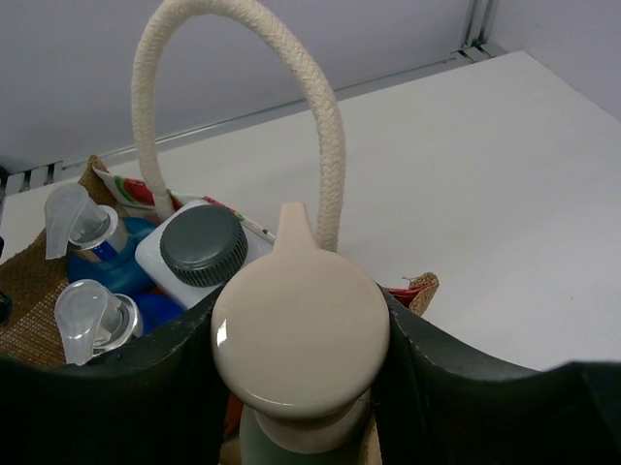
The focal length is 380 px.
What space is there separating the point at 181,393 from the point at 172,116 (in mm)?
543

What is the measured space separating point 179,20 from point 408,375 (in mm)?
153

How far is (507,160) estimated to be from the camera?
409 mm

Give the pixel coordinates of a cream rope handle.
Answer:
[330,130]

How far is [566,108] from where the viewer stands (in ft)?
1.474

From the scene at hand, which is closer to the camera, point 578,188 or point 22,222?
point 578,188

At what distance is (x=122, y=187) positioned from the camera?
0.741 ft

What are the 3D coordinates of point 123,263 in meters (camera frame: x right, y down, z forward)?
(-0.098, 0.014, 0.199)

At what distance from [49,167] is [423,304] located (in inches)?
21.10

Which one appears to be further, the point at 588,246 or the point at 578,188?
the point at 578,188

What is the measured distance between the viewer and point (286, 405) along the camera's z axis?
8.5cm

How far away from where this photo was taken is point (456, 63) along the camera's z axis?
0.556m

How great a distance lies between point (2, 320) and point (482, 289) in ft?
1.070

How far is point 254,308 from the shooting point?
0.326 feet

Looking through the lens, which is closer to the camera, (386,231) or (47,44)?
(386,231)

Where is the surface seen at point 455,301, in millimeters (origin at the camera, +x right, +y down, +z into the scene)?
(123, 56, 320)

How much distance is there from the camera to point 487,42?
22.94 inches

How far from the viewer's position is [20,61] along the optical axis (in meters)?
0.440
